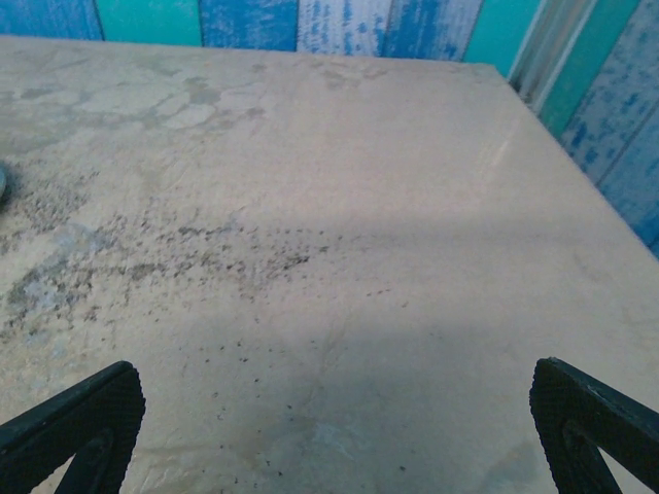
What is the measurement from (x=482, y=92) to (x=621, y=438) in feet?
1.312

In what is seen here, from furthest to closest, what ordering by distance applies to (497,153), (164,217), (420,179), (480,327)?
(497,153), (420,179), (164,217), (480,327)

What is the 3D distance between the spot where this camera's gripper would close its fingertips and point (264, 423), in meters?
0.091

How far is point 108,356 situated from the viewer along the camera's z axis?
181 mm

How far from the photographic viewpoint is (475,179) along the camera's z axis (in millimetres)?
303

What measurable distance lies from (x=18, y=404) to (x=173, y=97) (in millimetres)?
250

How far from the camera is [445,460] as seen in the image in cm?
16.9

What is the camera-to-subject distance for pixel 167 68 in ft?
1.183

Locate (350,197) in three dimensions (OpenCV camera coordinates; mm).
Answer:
(14, -32, 272)

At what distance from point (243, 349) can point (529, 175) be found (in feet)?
0.840

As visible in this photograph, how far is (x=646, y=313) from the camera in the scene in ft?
0.774

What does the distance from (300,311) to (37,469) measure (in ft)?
0.486

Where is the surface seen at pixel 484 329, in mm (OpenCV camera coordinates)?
(83, 45, 215)

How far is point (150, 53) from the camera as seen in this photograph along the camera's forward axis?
376 millimetres

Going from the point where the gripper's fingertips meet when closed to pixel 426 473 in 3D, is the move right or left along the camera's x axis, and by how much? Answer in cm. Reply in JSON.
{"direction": "right", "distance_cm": 3.8}

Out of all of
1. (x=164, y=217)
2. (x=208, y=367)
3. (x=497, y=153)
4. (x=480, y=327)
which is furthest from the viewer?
(x=497, y=153)

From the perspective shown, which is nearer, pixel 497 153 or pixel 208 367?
pixel 208 367

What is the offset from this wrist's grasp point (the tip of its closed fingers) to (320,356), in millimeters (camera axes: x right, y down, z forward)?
(-6, 21, 98)

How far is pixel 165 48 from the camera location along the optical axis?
1.265 ft

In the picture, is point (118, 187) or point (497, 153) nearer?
point (118, 187)

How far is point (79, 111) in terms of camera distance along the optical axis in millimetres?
302

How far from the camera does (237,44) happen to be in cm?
41.5

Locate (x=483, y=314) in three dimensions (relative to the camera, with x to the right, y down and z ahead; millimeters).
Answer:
(85, 38, 221)

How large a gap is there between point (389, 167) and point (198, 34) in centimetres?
25.6

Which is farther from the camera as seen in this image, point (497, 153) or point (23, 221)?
point (497, 153)

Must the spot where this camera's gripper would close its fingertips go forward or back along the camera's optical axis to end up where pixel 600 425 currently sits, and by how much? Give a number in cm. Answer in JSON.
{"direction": "back", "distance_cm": 2.5}
